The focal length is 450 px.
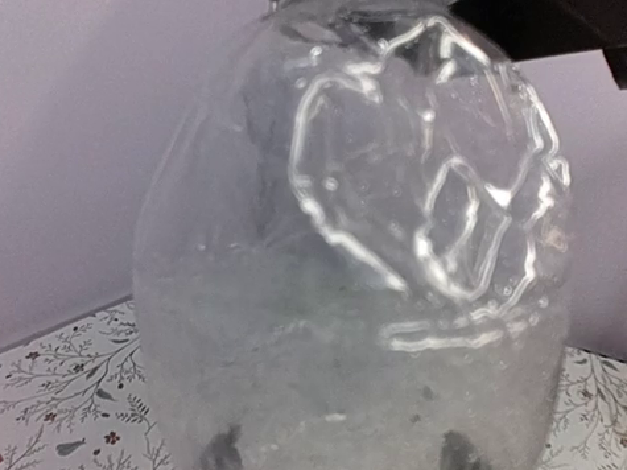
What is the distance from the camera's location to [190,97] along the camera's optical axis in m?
0.695

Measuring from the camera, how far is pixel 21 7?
428mm

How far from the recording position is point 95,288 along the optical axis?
2.068ft

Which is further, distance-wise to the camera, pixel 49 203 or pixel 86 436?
pixel 49 203

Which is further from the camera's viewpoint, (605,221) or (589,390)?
(605,221)

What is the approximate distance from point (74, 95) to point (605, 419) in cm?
78.7

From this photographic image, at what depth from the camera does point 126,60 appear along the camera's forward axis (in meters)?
0.578

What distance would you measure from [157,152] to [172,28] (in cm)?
19.6

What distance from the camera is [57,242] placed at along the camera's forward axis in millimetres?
562

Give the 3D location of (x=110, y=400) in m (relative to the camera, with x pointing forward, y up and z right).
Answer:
(0.442, -0.183, -0.226)

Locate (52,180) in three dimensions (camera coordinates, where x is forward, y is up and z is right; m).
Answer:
(0.534, 0.072, -0.352)

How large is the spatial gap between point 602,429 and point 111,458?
0.525 meters

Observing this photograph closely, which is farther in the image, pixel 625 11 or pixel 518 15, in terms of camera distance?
pixel 518 15

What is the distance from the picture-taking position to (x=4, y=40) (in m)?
0.425

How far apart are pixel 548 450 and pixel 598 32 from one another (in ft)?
1.516

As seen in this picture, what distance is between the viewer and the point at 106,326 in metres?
0.577

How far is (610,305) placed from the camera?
0.583 meters
